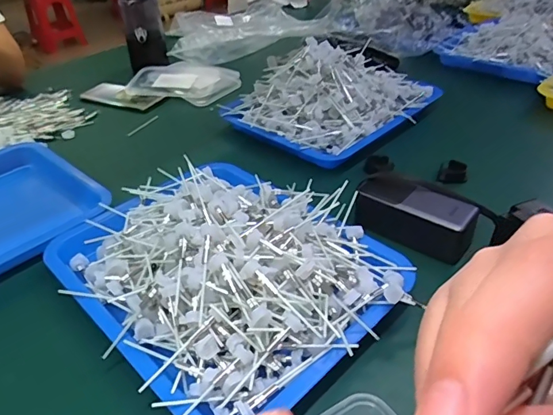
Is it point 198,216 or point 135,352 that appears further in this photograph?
point 198,216

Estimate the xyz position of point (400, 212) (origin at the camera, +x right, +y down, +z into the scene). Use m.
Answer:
(0.139, 0.005, 0.505)

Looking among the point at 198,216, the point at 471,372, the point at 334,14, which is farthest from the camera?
the point at 334,14

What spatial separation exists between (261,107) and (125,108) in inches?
11.34

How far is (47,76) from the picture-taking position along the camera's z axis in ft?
5.28

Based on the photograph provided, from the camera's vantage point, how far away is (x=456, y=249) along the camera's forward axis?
482 mm

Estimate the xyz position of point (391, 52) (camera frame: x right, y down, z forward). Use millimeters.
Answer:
(262, -352, 1025)

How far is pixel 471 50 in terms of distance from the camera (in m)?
0.96

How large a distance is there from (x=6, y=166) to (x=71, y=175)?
0.15m

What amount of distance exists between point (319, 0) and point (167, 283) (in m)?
1.32

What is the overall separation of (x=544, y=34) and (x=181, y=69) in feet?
2.50

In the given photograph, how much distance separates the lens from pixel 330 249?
0.45m

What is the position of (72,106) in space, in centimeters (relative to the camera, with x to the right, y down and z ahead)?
(-40.5, -20.1, 89.3)

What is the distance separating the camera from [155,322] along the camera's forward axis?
1.329 feet

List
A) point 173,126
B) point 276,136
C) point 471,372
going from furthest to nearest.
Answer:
point 173,126
point 276,136
point 471,372

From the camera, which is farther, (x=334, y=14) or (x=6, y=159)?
(x=334, y=14)

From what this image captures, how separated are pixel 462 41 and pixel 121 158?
0.78 metres

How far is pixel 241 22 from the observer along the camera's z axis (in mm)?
1260

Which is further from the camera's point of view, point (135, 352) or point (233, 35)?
point (233, 35)

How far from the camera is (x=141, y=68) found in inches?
39.30

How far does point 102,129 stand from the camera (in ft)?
2.60

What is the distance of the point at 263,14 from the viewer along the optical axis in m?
1.27
